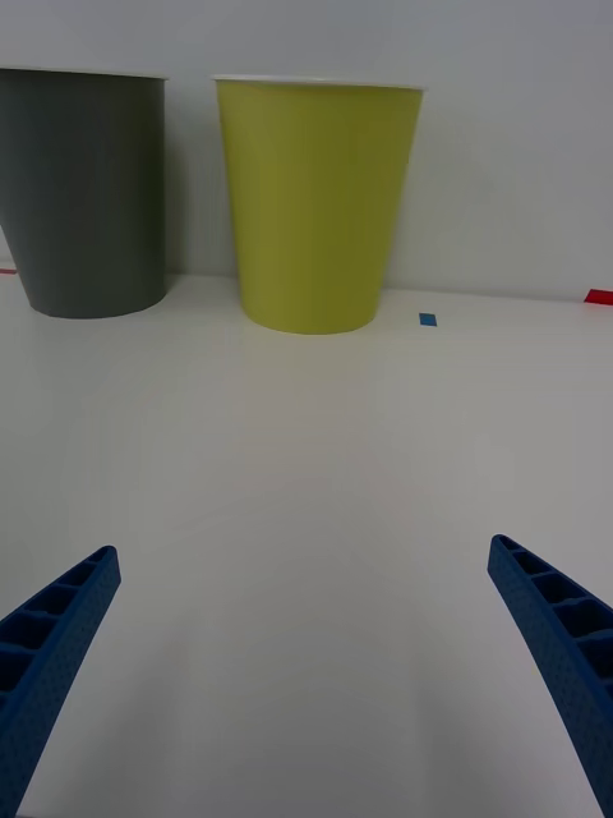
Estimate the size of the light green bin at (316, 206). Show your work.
True size ≈ 23.0 cm
Edge pixels: (307, 334), (319, 82)
Size in pixels = sqrt((319 - 307)^2 + (334 - 82)^2) = 252 px
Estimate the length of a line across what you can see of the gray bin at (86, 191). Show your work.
True size ≈ 23.3 cm
Edge pixels: (83, 73), (83, 318)
Size in pixels = 318 - 73 = 245 px
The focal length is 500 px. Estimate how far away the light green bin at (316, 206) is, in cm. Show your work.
Distance from the camera = focal length * true size / size in pixels = 500 * 23.0 / 252 = 45.6 cm
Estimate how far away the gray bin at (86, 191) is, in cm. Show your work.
Distance from the camera = focal length * true size / size in pixels = 500 * 23.3 / 245 = 47.6 cm
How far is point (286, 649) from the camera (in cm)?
23.3
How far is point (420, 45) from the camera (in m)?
0.539
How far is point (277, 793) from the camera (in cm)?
18.5
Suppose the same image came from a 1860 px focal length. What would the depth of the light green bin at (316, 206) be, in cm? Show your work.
Distance from the camera = focal length * true size / size in pixels = 1860 * 23.0 / 252 = 169.8 cm
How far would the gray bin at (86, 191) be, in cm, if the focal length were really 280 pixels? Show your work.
Distance from the camera = focal length * true size / size in pixels = 280 * 23.3 / 245 = 26.6 cm
